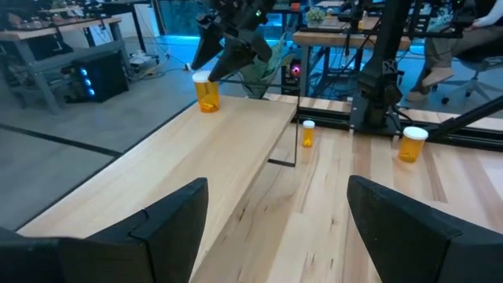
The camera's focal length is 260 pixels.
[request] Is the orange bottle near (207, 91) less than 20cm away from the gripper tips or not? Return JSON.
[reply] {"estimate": false}
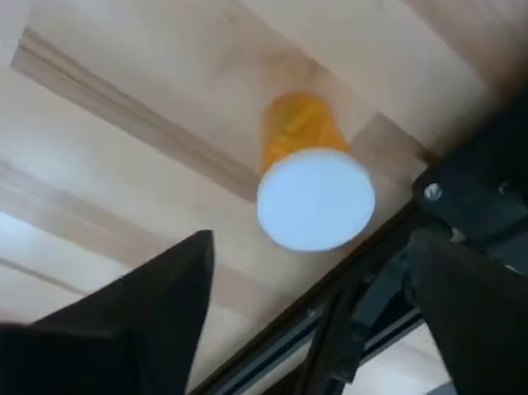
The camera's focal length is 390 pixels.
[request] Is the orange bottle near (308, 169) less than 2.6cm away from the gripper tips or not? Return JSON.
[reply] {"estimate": false}
